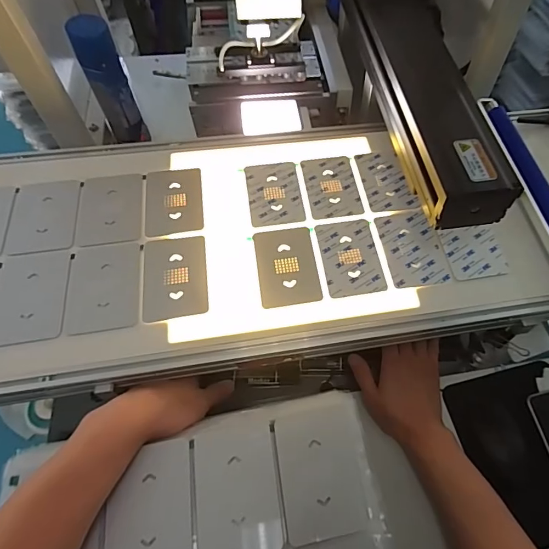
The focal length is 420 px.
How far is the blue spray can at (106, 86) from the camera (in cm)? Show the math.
Edge pixels: (80, 13), (129, 143)
Actual size: about 24.4 cm
Size in the image = sqrt((129 - 80)^2 + (143 - 13)^2) = 139 px
Depth = focal length * actual size / size in the image = 420 * 24.4 / 139 = 73.7 cm
